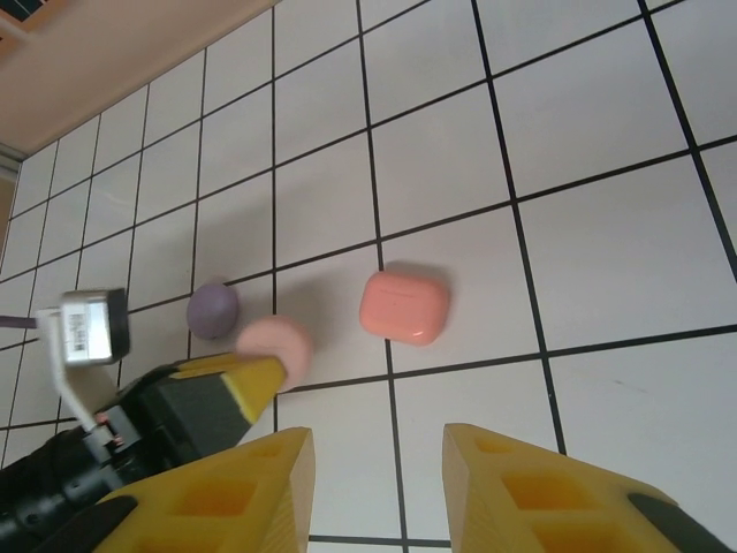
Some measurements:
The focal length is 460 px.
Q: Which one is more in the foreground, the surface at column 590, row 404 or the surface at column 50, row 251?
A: the surface at column 590, row 404
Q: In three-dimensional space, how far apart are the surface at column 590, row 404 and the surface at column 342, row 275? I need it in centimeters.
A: 18.7 cm
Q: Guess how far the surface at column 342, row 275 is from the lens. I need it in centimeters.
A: 34.7 cm
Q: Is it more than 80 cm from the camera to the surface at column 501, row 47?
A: no
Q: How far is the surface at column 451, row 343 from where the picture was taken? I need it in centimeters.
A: 29.1 cm
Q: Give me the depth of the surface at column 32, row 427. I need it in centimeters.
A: 50.2 cm
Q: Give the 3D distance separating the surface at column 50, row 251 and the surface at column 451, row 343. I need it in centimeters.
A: 55.6 cm
